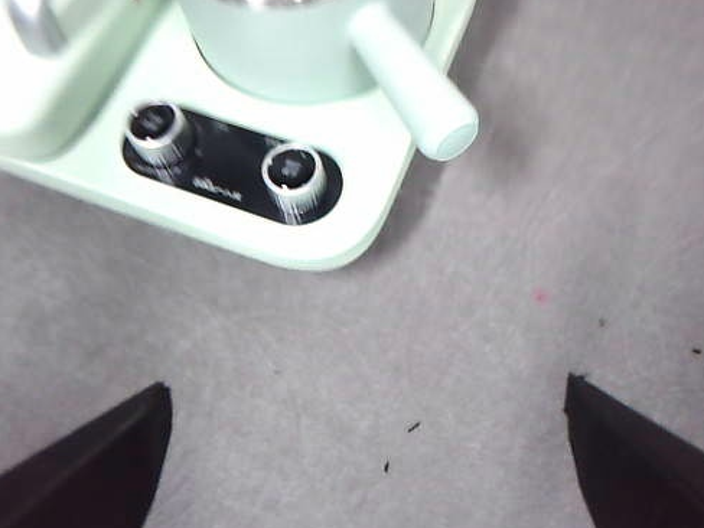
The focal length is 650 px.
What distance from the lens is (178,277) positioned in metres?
0.409

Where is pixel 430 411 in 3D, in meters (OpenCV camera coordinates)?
(0.044, 0.083, 0.367)

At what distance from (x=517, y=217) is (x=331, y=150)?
0.128 metres

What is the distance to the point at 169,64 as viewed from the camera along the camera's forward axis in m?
0.399

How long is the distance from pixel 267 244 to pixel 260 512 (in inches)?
5.64

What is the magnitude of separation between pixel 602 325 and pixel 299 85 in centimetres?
22.3

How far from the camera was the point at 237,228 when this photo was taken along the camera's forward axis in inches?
14.14

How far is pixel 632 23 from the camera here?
45.8cm

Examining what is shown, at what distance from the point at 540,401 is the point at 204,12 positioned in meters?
0.275

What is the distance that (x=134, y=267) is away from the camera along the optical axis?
1.356 ft

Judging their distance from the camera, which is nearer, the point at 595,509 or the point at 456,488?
the point at 595,509

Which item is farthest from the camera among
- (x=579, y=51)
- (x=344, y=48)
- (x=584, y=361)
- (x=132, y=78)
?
(x=579, y=51)

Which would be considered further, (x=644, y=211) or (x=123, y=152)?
(x=644, y=211)

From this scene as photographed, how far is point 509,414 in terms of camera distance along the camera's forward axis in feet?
1.193

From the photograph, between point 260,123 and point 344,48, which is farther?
point 260,123

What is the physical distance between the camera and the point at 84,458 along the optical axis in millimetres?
94

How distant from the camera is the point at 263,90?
37.5 centimetres

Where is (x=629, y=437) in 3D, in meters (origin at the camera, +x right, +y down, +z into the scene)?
(0.041, 0.026, 0.096)

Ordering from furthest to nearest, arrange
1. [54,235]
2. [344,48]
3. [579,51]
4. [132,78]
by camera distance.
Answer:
1. [579,51]
2. [54,235]
3. [132,78]
4. [344,48]

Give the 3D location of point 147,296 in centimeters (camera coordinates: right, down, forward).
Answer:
(-12.6, 2.0, 40.5)

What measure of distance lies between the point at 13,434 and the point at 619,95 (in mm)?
433

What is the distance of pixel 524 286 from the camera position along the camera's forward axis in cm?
39.1

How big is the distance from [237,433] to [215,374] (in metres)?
0.037
